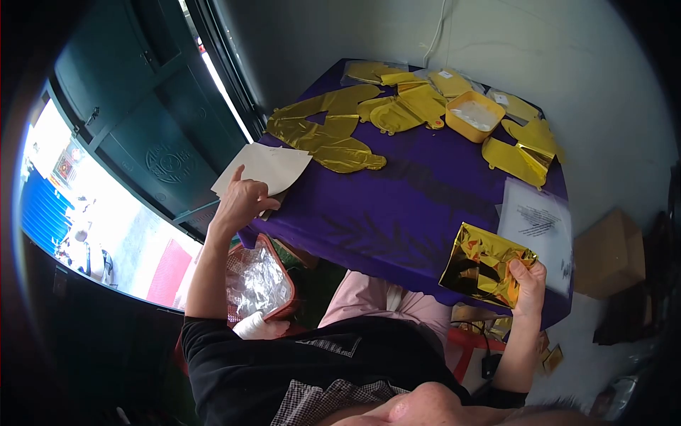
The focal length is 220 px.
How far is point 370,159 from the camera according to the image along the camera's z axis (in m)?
0.484

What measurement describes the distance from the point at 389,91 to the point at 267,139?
0.407 metres

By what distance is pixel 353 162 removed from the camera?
488 millimetres

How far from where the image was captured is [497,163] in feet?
1.480

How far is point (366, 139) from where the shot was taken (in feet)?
1.715

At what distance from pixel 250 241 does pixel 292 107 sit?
0.461 metres

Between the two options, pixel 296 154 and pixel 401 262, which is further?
pixel 296 154

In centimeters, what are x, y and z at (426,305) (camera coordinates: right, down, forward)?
(20.5, 24.8, 54.9)

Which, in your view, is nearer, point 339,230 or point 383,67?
point 339,230

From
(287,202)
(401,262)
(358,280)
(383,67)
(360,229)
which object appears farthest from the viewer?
(383,67)

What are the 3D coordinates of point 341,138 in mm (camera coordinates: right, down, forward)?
(-29, -196, 530)

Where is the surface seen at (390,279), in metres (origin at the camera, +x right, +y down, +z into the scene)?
(0.085, 0.145, 0.478)

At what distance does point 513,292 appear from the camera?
268mm

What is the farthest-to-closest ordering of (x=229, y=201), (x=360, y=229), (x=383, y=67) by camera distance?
(x=383, y=67) > (x=360, y=229) > (x=229, y=201)

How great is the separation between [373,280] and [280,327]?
2.036 ft

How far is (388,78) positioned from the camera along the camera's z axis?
638mm

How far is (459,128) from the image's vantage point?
48.2 cm

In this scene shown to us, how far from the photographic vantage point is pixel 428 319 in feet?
1.641

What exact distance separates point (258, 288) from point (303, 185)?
71.0cm

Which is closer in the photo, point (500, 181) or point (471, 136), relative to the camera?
point (500, 181)

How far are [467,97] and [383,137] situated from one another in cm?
30.7

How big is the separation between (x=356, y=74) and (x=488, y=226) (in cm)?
66.8

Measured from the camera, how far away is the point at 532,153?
45.5 cm
